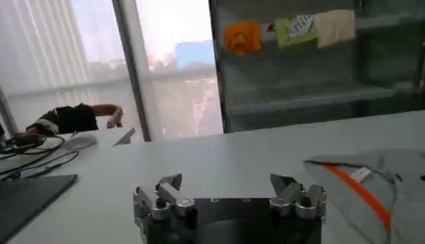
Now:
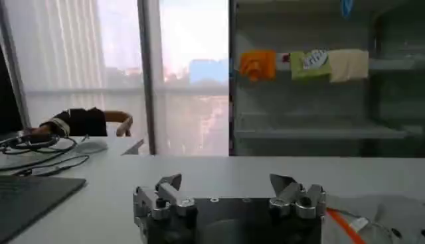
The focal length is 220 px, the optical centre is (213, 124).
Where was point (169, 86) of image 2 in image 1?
[156, 74]
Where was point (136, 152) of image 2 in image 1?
[128, 141]
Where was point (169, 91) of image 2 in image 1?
[156, 78]
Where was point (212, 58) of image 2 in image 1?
[197, 40]
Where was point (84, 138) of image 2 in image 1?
[72, 134]
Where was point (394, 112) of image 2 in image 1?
[384, 71]
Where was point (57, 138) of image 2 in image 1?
[44, 138]
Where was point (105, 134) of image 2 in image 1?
[96, 128]
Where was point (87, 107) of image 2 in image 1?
[74, 104]
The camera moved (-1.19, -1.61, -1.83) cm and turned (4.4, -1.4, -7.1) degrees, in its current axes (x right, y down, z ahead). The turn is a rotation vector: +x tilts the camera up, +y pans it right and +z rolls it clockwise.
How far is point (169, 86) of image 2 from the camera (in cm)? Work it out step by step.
Match in image 1: (156, 74)
Lens distortion: small
With the camera's turn undone = (156, 74) rotated by (-4.4, 1.4, 7.1) degrees = (168, 86)
Shift in x = 168 - 169 = -1 px, too small to triangulate
Estimated depth ≈ 182.9 cm
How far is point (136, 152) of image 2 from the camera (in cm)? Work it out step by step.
Match in image 1: (128, 141)
Lens distortion: small
With the camera's turn undone = (128, 141) rotated by (-4.4, 1.4, 7.1) degrees = (131, 148)
Shift in x = 131 - 136 = -5 px, too small to triangulate
Estimated depth ≈ 83.5 cm
